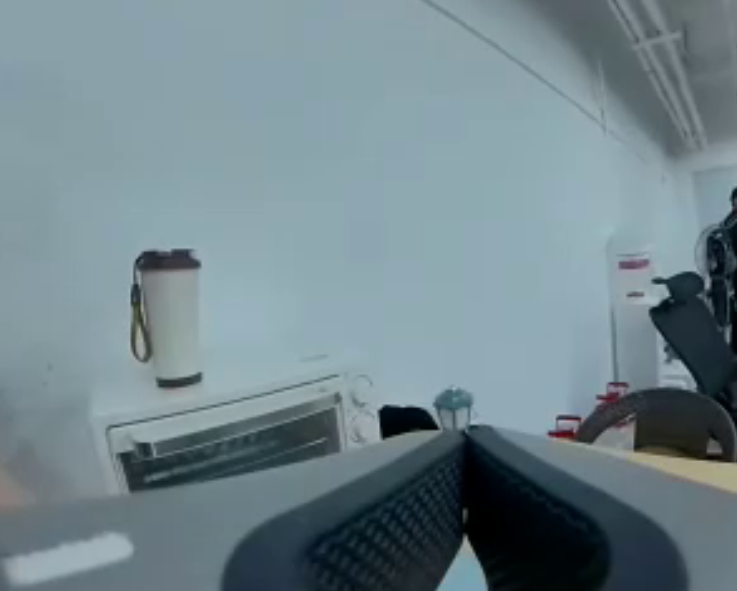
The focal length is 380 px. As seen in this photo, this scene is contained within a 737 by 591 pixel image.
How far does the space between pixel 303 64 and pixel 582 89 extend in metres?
2.170

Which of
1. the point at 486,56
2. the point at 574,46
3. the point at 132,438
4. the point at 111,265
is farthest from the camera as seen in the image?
the point at 574,46

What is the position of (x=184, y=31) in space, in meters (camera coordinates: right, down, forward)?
(-0.428, -0.549, 0.708)

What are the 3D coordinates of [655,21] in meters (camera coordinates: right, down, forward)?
(1.916, -1.935, 1.743)

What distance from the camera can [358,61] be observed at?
989 millimetres

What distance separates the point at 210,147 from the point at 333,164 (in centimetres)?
31.0

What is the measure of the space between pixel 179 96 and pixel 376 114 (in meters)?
0.538

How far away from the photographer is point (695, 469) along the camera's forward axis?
50.7 cm

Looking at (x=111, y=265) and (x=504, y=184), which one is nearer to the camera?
(x=111, y=265)

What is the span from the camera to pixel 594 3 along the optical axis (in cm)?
227.1

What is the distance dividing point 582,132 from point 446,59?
4.457 ft

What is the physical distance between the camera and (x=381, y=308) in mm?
1054

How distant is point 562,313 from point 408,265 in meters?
1.078

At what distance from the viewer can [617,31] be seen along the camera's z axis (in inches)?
97.35

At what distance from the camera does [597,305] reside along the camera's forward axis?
2.061 metres

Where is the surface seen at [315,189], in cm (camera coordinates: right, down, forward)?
(-13.5, -25.6, 92.8)

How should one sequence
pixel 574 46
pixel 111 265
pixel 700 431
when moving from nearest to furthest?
pixel 111 265 → pixel 700 431 → pixel 574 46

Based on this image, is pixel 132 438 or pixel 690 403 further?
pixel 690 403

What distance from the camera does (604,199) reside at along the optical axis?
2.243m

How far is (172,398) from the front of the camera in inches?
20.13

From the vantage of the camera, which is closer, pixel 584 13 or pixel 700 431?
pixel 700 431

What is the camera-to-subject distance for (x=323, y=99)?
0.932 meters

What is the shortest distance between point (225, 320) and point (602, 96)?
307.0cm
